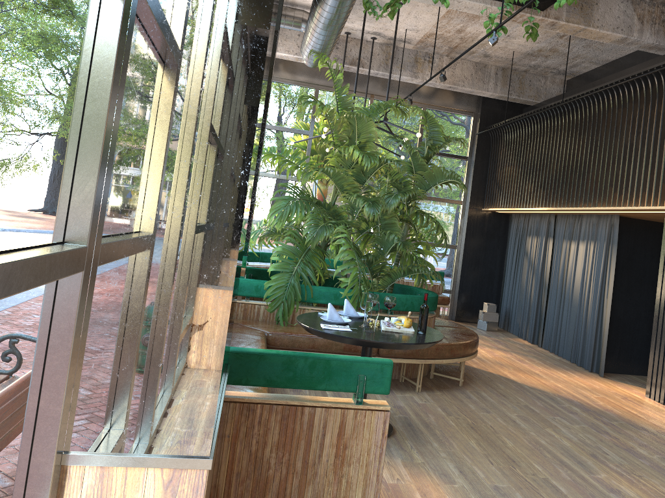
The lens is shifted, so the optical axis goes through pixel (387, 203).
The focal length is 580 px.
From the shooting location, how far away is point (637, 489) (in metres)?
3.77

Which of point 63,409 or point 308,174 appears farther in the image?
point 308,174

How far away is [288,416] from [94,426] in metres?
1.21

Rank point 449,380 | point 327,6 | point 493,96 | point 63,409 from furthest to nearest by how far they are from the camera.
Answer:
point 493,96, point 449,380, point 327,6, point 63,409

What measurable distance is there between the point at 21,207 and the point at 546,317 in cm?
824

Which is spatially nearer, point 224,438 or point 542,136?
point 224,438

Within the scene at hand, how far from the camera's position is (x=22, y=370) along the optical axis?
133cm

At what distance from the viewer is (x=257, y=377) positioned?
2668mm

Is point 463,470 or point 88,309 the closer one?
point 88,309

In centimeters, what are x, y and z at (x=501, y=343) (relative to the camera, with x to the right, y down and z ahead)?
(171, 210, 861)

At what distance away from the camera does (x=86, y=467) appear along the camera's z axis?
1.56 m

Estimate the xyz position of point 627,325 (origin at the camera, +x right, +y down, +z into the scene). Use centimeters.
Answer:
(312, 159, 749)

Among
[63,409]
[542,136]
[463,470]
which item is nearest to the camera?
[63,409]

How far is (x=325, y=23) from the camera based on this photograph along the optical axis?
19.5 feet

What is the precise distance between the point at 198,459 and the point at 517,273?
8.58 metres

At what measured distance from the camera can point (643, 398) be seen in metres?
6.29

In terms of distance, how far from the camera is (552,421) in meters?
5.01

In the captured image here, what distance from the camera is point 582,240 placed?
26.1ft

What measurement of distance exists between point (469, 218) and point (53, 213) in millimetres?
9204

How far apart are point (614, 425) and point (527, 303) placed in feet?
13.3

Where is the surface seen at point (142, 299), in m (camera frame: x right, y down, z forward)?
(-0.68, 0.27, 1.60)

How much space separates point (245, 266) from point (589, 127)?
462 cm

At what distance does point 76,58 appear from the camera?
4.60ft
